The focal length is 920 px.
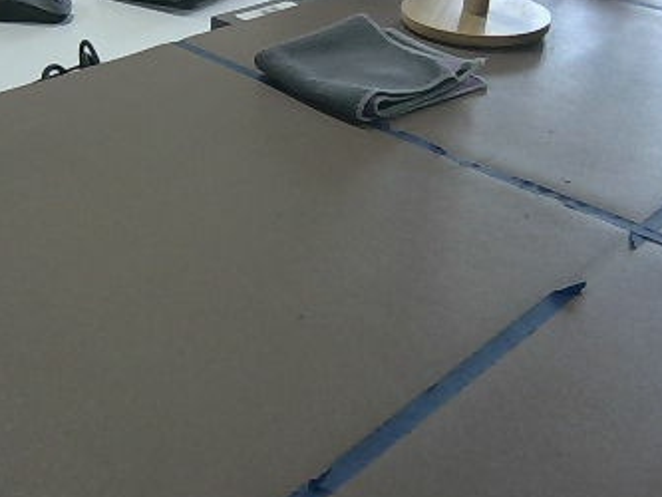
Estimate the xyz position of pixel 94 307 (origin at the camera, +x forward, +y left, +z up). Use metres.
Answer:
(0.431, 0.112, -0.028)

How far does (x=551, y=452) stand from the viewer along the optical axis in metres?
0.373

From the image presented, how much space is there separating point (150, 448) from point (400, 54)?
1.389ft

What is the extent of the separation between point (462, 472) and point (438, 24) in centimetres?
49.6

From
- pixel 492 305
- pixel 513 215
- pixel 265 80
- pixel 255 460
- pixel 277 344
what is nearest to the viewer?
pixel 255 460

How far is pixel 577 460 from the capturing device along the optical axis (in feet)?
1.218

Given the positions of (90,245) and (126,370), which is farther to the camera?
(90,245)

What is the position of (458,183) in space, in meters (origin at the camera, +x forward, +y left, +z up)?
(0.559, -0.075, 0.039)

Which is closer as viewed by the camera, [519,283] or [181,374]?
[181,374]

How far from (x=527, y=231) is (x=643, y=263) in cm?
5.9

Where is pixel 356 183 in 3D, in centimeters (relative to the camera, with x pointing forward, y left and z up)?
(55.2, -1.5, 3.8)

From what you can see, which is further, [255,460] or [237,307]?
[237,307]

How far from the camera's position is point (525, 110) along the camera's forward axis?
0.658 meters

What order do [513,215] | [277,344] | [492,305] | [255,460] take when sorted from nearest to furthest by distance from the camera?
1. [255,460]
2. [277,344]
3. [492,305]
4. [513,215]

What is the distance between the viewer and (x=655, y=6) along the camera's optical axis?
0.886 meters

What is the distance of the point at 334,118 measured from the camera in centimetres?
63.1

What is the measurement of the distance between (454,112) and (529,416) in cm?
30.5

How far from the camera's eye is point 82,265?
46.0cm

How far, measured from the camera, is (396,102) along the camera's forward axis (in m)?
0.635

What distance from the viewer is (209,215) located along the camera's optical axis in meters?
0.509

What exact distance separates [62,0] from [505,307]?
79.5cm

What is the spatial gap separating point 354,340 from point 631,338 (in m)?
0.126

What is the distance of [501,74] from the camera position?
716 mm
